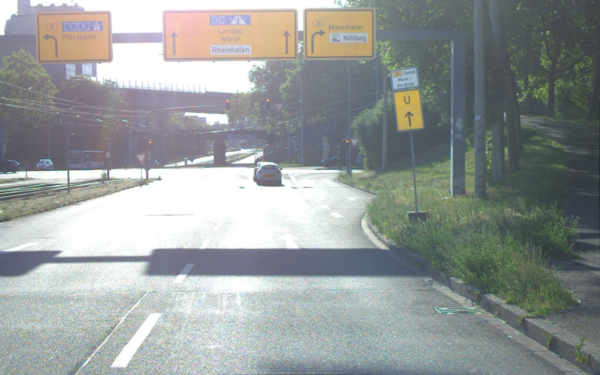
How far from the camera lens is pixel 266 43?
117 feet

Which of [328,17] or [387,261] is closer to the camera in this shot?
[387,261]

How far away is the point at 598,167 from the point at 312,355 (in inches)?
1580

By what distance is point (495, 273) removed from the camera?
41.6ft

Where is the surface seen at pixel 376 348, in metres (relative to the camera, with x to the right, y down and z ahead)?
(0.66, 1.38, 9.01)

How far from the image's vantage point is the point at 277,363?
27.6 feet

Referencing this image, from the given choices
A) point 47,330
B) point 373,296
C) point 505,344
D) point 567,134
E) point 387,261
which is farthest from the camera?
point 567,134

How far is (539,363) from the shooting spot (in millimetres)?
8346

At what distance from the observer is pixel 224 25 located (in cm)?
3571

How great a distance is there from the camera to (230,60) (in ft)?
118

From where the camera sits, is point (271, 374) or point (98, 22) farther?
point (98, 22)

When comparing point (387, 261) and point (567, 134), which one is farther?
point (567, 134)

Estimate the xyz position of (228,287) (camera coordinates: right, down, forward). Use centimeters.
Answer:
(-89, 133, 1379)

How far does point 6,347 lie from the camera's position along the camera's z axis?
9.05 meters

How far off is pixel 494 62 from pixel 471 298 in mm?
27232

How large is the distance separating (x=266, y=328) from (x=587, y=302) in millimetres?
3197

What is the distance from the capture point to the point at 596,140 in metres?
64.8

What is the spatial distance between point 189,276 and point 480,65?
26.1 m

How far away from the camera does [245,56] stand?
35.8 meters

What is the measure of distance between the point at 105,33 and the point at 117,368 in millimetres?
28763

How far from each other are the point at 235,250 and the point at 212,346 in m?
10.6

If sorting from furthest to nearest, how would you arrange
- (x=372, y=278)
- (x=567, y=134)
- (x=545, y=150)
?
(x=567, y=134) → (x=545, y=150) → (x=372, y=278)

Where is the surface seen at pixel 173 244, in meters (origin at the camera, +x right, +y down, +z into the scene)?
(-2.46, 1.20, 21.26)
